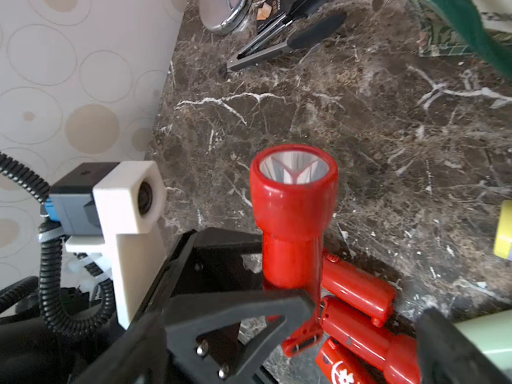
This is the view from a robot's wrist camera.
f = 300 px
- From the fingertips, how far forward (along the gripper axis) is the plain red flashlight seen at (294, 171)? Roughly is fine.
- 3 in.
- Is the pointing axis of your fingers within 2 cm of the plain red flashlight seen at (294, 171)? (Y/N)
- Y.
